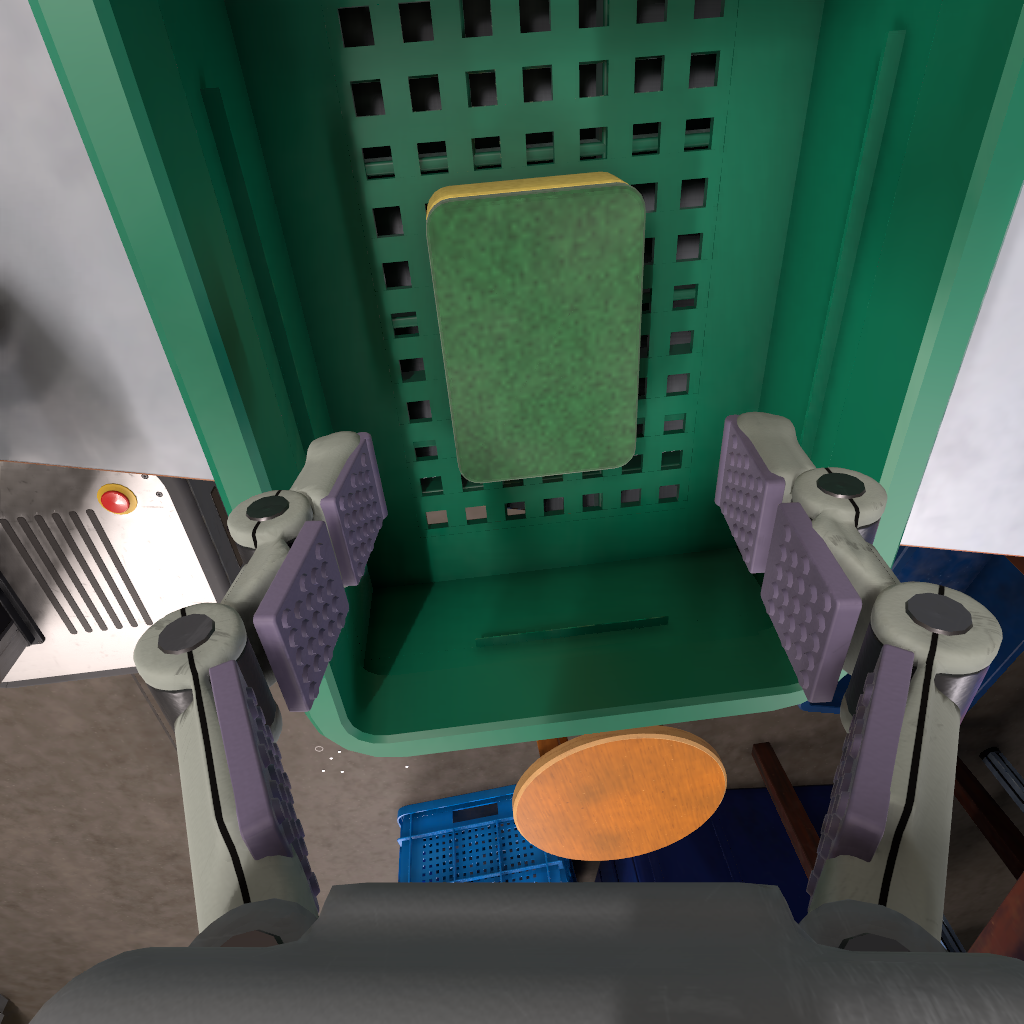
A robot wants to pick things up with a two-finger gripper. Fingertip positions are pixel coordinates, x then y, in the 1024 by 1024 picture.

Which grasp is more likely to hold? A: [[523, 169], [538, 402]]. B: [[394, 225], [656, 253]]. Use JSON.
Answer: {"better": "B", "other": "finger_hits_object"}

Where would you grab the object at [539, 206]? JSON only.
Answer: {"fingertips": [[410, 340], [654, 314]]}

